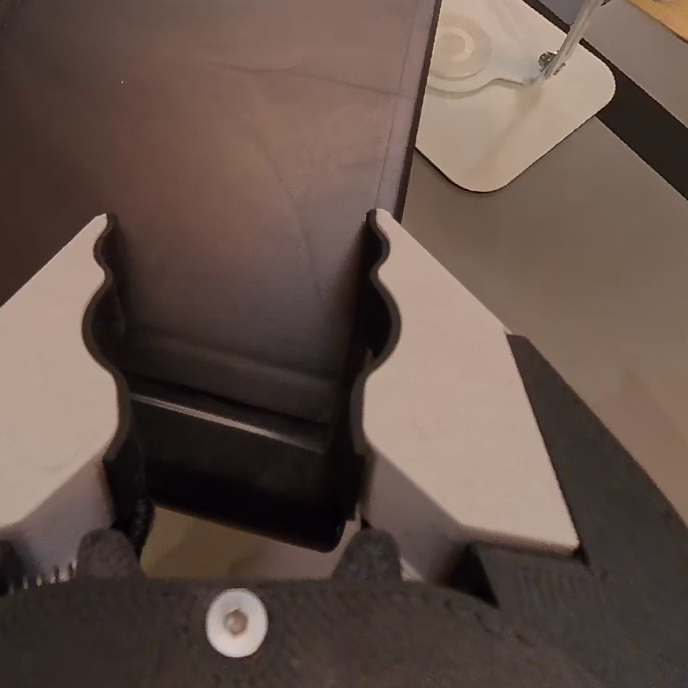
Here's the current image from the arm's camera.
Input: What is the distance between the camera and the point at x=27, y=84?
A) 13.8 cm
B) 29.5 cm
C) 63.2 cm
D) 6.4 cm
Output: A
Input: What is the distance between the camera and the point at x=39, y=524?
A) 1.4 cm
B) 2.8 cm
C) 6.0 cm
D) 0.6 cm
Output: C
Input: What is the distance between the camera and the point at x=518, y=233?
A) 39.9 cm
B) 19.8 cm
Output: A
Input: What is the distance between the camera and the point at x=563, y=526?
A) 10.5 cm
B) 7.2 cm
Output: B
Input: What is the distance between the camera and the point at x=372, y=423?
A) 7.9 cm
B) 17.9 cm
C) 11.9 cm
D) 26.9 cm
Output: A
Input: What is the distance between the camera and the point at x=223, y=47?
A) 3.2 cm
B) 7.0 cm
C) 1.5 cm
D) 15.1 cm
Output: D
